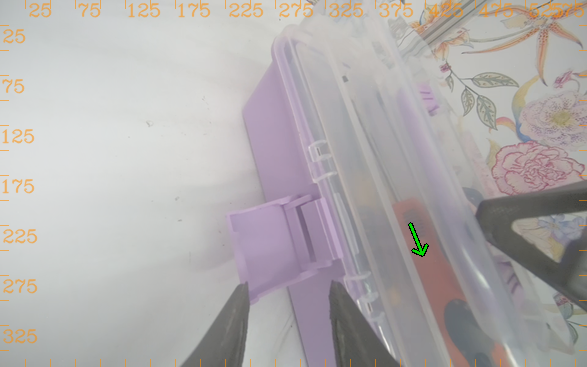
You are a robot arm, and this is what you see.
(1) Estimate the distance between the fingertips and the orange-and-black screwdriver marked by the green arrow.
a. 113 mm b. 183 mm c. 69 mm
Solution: c. 69 mm
